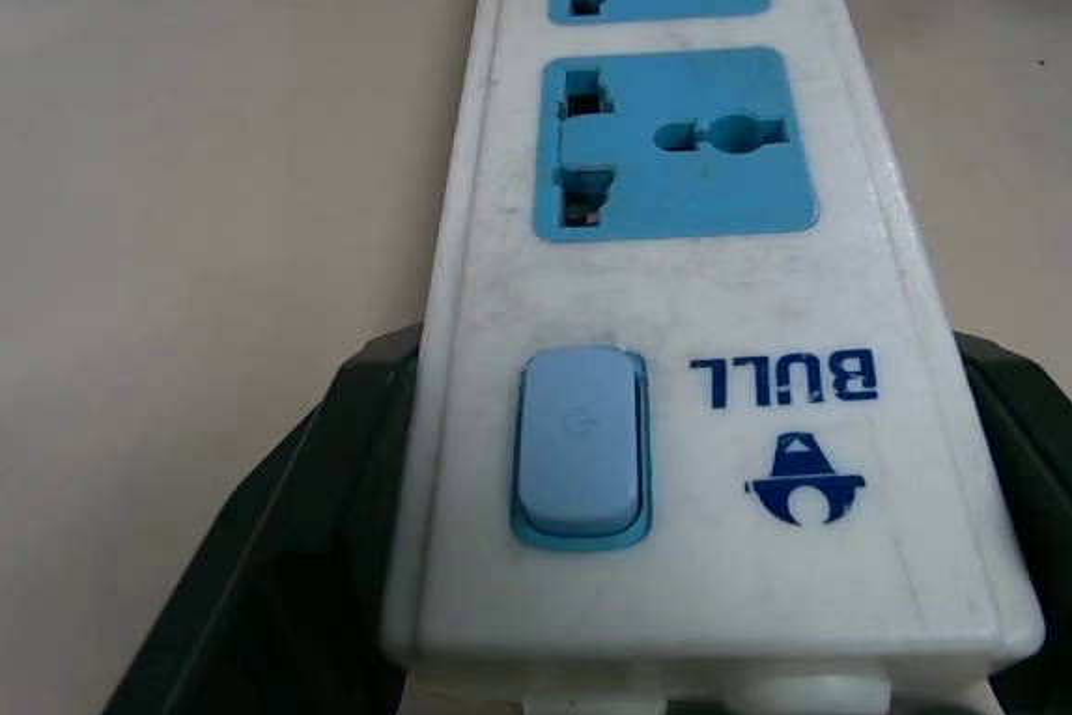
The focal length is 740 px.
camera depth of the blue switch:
3 inches
